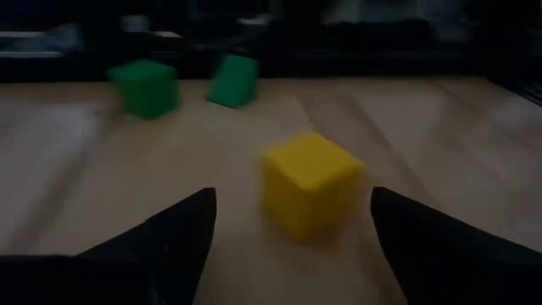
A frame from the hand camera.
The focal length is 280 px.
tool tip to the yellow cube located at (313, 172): 1.5cm.
